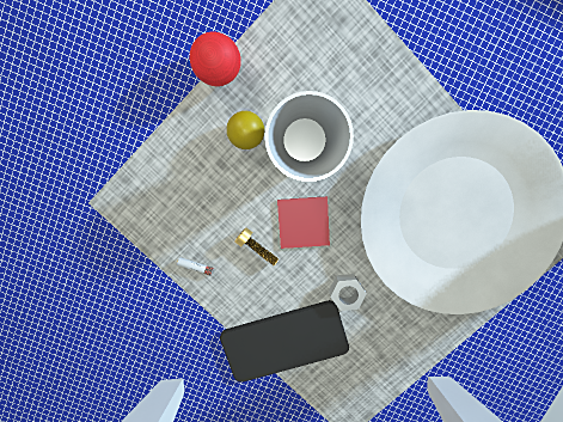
Prompt: Let me know the depth of the nut at [350, 300]. I need it in mm. Just the number.
Response: 438

Prompt: Give an estimate of the distance between the tile at [304, 222] and the battery at [195, 265]. I need it in mm. Just the number.
Response: 145

Prompt: How far from the camera would you say the tile at [304, 222] is in mm? Just the number.
Response: 429

Prompt: The ball at [245, 129] — depth in mm? Just the number.
Response: 374

Prompt: I want to know how far the battery at [195, 265] is from the camera. I need it in mm. Just the number.
Response: 437

Prompt: Based on this photo, what's the distance between the bolt at [255, 246] and the phone at [285, 341] in mm? Just the number.
Response: 133

